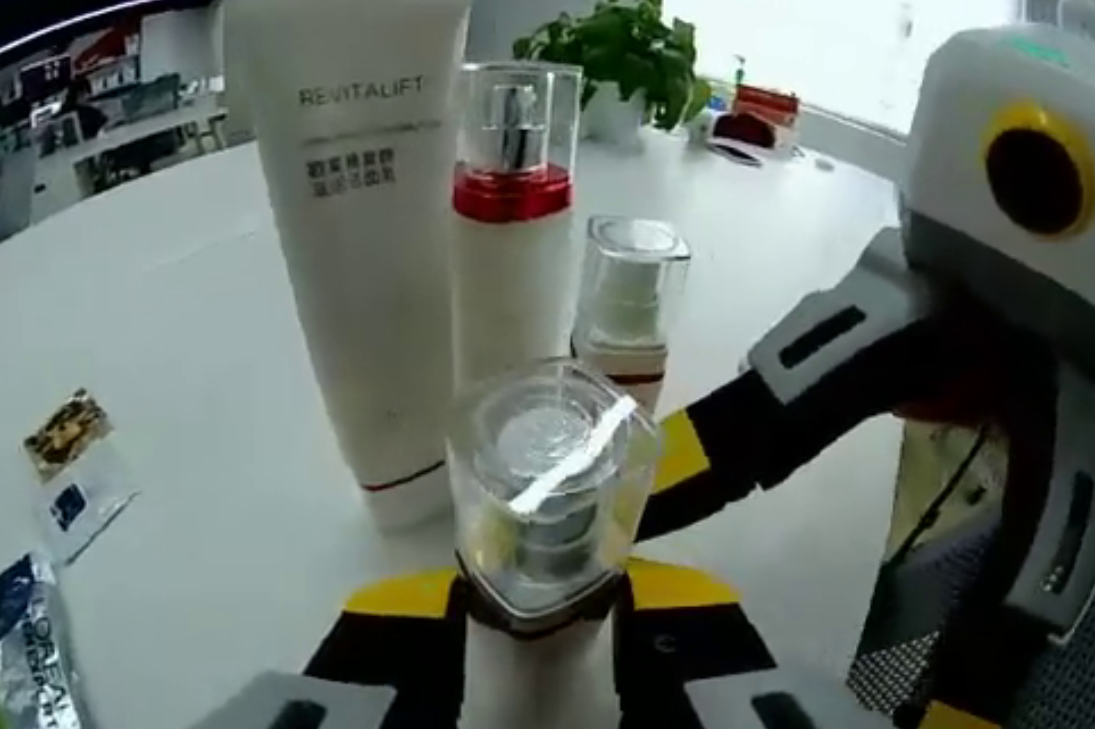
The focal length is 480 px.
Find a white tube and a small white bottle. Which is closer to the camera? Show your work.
White tube: at (350, 69), depth: about 9.4 cm
Small white bottle: at (637, 257), depth: about 12.6 cm
Compare the depths: 9.4 < 12.6
Answer: white tube
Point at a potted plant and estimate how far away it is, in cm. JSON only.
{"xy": [637, 62], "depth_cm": 73.5}
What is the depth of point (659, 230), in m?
0.137
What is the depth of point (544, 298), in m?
0.166
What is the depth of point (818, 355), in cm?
11.0
